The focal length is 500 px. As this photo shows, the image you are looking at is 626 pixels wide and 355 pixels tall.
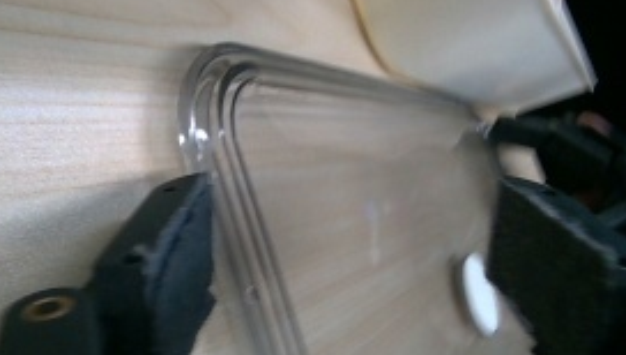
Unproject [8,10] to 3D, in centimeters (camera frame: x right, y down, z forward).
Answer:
(-5.7, -3.1, 9.2)

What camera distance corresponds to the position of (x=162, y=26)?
125 millimetres

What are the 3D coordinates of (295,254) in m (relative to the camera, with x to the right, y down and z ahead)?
(-0.005, 0.022, 0.140)

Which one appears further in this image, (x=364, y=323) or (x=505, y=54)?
(x=505, y=54)

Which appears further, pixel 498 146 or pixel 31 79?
pixel 498 146

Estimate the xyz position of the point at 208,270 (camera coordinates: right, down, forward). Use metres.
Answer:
(-0.018, 0.016, 0.085)

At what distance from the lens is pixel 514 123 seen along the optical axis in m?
0.36

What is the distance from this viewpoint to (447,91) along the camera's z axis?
0.986 feet

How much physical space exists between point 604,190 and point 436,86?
0.500 feet

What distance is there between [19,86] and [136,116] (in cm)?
2.5

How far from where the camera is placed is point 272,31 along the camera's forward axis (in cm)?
16.8

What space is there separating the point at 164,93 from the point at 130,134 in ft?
0.05

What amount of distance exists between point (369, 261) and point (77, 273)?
10.4cm

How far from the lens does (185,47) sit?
129 millimetres

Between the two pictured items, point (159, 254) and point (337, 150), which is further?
point (337, 150)

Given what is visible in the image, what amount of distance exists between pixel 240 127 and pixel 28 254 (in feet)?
0.22

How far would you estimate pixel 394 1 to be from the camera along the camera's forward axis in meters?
0.22

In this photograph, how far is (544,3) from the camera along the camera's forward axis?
0.649 feet

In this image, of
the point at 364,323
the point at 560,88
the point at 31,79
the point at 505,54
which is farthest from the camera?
the point at 560,88

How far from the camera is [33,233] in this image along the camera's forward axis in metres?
0.08

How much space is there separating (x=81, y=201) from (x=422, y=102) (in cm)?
20.9

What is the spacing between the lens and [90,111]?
0.10 m

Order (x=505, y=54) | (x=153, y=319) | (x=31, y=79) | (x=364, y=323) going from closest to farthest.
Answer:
(x=153, y=319) < (x=31, y=79) < (x=364, y=323) < (x=505, y=54)
